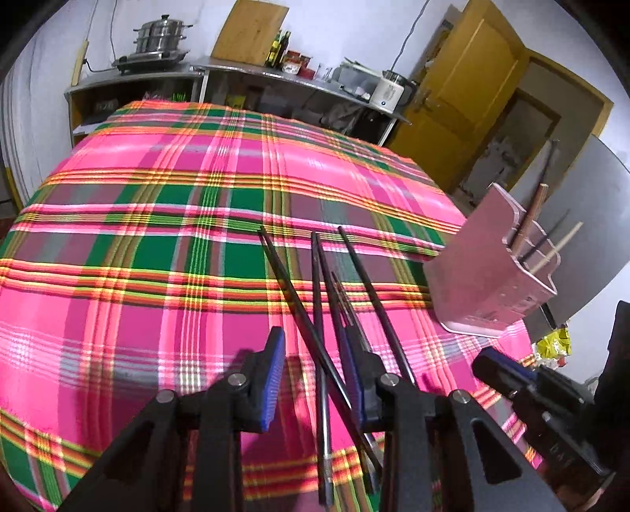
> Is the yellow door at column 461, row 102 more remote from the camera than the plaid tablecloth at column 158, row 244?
yes
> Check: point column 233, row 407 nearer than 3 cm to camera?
no
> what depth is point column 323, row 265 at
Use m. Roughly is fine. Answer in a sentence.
Point column 323, row 265 is at a depth of 0.22 m.
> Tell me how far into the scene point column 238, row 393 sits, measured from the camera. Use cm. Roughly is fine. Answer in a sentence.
The range from the camera to point column 238, row 393 is 7 cm.
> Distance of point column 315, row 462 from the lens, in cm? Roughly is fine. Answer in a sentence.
Along the camera's viewing axis, point column 315, row 462 is 12 cm out.
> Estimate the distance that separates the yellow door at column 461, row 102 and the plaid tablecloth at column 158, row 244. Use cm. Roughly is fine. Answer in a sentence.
Measured in 3D, the distance from the yellow door at column 461, row 102 to the plaid tablecloth at column 158, row 244 is 184 cm.
